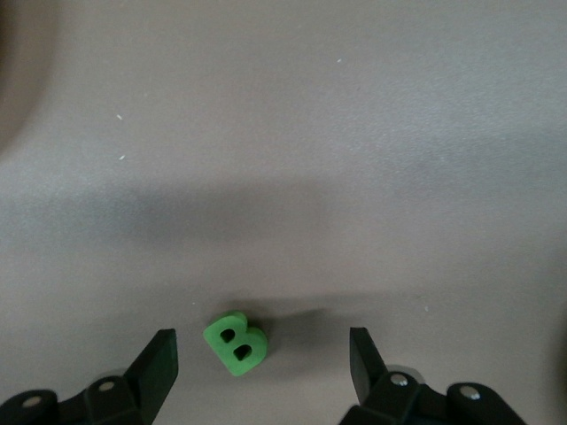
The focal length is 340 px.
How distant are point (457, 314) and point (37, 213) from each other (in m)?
0.230

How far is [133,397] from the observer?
0.350 ft

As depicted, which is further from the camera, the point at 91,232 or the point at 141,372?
the point at 91,232

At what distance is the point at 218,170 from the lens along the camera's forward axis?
0.578 feet

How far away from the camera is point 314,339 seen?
0.184 meters

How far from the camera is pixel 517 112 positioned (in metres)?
0.166

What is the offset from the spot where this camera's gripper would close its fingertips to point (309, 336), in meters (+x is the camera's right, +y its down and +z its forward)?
(0.024, 0.006, 0.020)

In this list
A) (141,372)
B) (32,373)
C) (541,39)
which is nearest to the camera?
(141,372)

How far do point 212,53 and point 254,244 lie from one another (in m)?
0.099

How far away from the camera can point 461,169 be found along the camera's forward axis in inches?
6.70

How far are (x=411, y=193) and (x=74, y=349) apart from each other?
0.203 m

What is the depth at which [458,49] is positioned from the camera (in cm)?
16.4

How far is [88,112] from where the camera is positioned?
176mm

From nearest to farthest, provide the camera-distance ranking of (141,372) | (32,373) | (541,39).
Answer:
(141,372)
(541,39)
(32,373)

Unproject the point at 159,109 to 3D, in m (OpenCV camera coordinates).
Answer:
(-0.064, -0.053, 0.174)

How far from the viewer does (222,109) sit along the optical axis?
17.3 cm

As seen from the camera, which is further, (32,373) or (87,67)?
(32,373)

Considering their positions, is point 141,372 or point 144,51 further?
point 144,51

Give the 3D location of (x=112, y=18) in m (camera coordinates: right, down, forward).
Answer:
(-0.087, -0.099, 0.171)

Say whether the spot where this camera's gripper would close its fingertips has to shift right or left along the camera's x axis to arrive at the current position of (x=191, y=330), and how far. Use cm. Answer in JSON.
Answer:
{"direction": "left", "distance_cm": 4.0}

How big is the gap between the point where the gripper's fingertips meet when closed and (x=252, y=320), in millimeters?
22

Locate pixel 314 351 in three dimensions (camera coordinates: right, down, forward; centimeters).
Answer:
(1.6, 7.4, 18.4)

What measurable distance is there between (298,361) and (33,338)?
150 mm

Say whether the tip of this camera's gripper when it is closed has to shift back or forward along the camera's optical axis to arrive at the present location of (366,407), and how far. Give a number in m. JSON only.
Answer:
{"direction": "back", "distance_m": 0.074}

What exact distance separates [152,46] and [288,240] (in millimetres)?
120

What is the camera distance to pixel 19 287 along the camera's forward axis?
0.620 ft

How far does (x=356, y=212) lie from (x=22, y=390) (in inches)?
8.46
